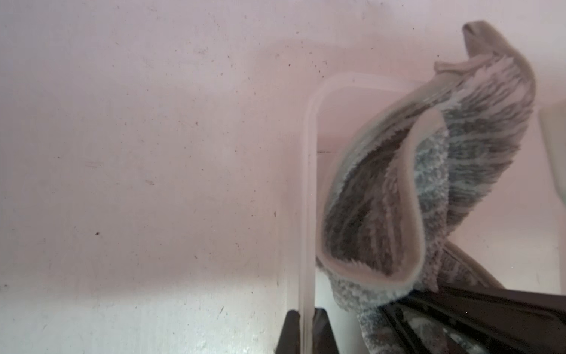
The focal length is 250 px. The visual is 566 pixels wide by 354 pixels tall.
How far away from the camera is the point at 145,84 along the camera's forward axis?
0.491 feet

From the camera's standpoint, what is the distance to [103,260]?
0.447 feet

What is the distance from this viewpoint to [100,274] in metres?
0.14

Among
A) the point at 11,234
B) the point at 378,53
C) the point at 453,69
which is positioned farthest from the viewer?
the point at 378,53

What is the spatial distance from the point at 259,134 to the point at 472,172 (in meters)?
0.11

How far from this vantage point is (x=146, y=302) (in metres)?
0.14

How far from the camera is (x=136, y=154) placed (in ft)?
0.47

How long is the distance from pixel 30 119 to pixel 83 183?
0.129 ft

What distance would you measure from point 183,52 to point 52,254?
0.396ft

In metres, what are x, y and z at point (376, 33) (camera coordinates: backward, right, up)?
(-0.176, 0.067, 0.095)

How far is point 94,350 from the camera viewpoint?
131mm

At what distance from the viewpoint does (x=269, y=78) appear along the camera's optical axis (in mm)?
160

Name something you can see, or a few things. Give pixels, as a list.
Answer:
- small lidless tub [308, 181]
- grey striped cloth [388, 204]

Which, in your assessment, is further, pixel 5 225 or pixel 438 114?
pixel 5 225

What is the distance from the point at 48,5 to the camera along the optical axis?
148mm

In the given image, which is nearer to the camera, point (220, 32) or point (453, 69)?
point (453, 69)

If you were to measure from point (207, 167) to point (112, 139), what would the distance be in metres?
0.05

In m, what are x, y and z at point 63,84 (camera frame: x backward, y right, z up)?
(-0.144, -0.115, 0.046)
